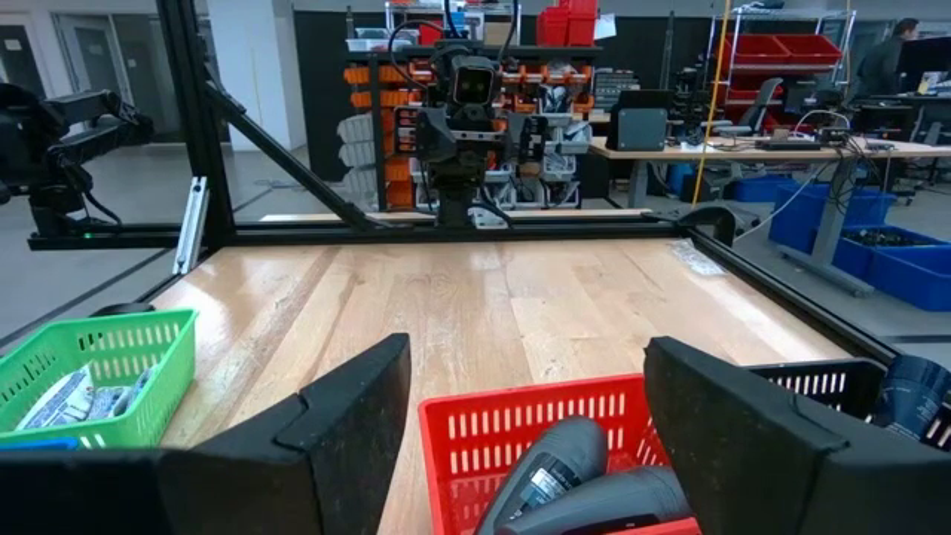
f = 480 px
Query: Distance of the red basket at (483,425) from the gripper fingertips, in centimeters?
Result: 20.2
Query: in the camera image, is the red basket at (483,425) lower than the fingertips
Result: yes
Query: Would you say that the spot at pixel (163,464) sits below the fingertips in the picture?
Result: yes
